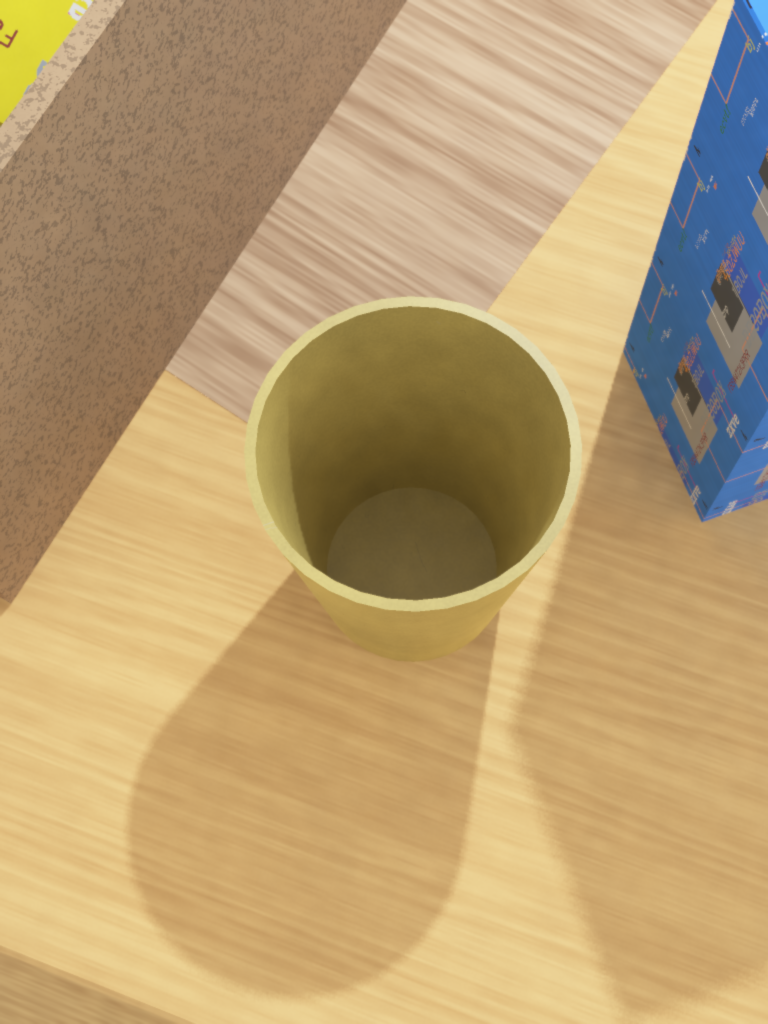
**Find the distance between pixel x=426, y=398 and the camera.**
0.461 m or so.

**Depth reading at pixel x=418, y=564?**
Maybe 0.507 m.

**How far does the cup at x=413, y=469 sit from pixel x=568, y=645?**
Somewhere around 0.079 m.

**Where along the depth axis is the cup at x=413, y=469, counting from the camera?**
0.504 m.

